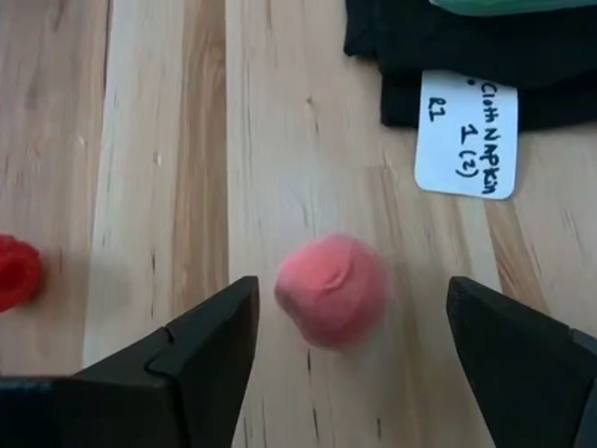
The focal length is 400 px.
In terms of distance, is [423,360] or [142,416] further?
[423,360]

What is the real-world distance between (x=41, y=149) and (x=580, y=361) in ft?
0.556

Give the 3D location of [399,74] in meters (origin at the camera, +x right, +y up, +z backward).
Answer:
(0.038, 0.055, -0.147)

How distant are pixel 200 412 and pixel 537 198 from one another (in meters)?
0.132

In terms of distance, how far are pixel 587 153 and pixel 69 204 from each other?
0.614 feet

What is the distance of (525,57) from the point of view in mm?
141

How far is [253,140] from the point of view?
14.9 cm

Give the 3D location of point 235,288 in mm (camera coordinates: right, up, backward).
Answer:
(-15, -15, -97)

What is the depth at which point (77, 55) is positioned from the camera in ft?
0.531

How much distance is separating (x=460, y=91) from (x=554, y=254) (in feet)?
0.219

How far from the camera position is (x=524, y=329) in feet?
0.236

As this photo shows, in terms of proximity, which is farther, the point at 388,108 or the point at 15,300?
the point at 388,108

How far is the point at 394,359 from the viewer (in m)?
0.124

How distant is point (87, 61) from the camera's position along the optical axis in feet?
0.528

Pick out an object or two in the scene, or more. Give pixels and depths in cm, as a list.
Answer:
- white label (467, 132): 14.0 cm

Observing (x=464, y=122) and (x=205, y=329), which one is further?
(x=464, y=122)

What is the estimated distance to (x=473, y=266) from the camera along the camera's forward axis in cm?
13.3

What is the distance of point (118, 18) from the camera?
0.167 m
